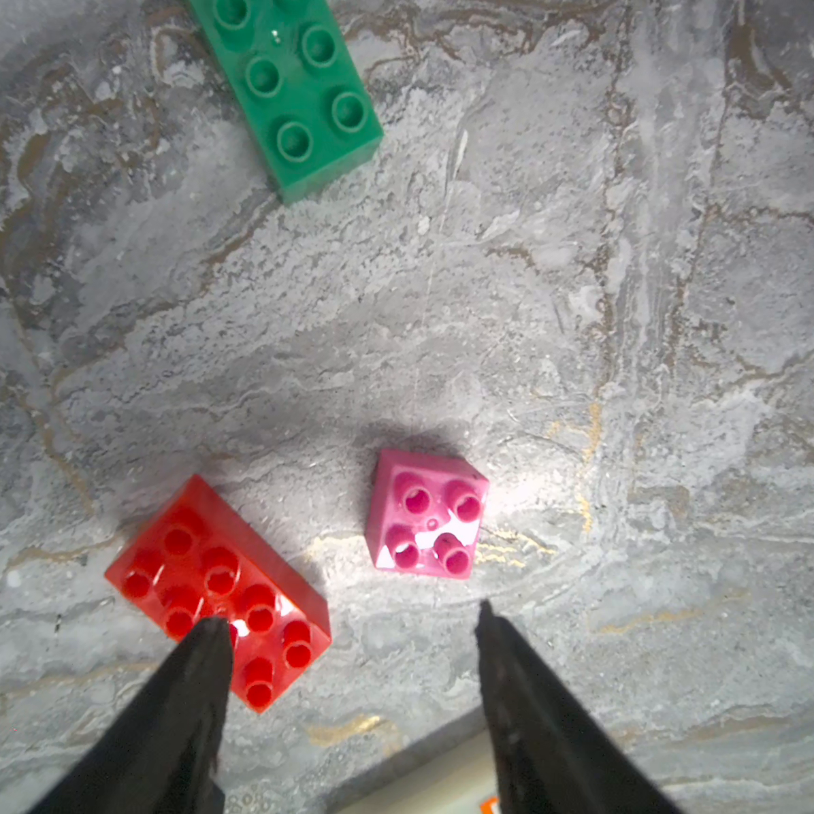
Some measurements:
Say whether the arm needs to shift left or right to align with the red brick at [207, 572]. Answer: left
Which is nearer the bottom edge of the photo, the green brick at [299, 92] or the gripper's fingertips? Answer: the gripper's fingertips
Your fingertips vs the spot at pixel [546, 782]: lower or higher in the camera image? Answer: higher
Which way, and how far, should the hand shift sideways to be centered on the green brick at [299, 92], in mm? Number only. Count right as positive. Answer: -15
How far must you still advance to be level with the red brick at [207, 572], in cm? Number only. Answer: 3.1
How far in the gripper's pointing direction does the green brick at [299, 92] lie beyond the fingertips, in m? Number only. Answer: 0.079
